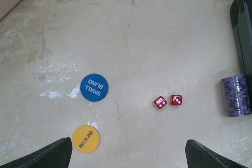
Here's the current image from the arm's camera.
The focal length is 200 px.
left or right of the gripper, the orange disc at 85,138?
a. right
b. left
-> b
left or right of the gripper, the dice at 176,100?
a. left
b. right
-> b
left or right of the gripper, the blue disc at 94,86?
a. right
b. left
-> b
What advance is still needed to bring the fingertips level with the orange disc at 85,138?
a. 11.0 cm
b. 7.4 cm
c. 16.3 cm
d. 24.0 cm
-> a
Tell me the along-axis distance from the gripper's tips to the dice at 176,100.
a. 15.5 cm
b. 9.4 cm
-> a
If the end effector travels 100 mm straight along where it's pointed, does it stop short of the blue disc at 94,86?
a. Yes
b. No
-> a
